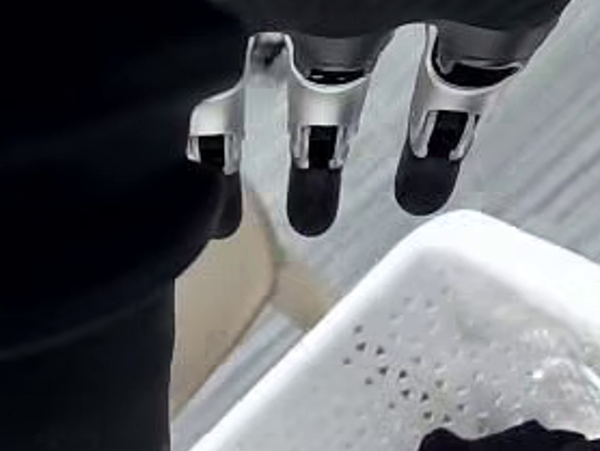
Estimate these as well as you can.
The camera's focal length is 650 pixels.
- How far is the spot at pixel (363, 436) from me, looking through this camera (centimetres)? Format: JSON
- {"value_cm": 28.9}
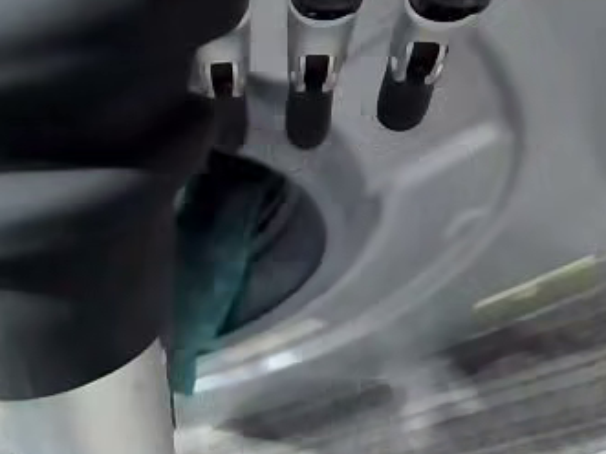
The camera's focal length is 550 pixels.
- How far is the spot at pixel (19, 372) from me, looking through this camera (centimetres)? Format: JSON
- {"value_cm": 5.9}
